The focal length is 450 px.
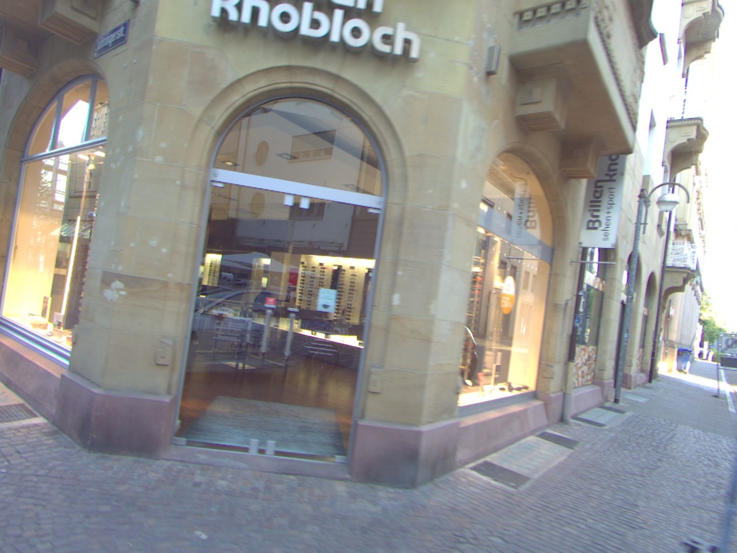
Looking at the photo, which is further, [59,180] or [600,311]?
[600,311]

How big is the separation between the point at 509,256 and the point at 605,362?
4343mm

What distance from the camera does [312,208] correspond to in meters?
4.00

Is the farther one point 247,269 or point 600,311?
point 247,269

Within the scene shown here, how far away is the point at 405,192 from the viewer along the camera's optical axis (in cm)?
382

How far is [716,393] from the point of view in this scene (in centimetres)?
1786

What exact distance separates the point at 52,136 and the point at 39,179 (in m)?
1.23

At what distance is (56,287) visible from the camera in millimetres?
6770

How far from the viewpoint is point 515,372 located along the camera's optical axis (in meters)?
7.22

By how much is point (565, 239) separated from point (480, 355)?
2319 mm

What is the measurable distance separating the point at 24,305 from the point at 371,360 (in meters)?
5.79

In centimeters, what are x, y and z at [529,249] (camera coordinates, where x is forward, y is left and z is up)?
(611, -214, 34)

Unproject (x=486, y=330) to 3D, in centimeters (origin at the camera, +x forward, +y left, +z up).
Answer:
(589, -152, -67)

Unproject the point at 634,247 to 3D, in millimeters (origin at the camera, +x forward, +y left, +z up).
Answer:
(11608, -6673, 692)

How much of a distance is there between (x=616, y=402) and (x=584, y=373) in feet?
5.83

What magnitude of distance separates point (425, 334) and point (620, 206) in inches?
183

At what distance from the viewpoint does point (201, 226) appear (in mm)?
3738

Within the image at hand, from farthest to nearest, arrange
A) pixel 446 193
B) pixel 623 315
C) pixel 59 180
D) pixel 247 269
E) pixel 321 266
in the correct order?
pixel 247 269
pixel 623 315
pixel 321 266
pixel 59 180
pixel 446 193

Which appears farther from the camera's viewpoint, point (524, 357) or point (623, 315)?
point (623, 315)

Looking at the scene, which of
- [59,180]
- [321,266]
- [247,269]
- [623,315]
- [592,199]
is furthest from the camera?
[247,269]

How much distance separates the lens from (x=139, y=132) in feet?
11.6

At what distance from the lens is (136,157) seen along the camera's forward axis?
11.6 ft

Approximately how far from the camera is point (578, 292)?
7.50 m
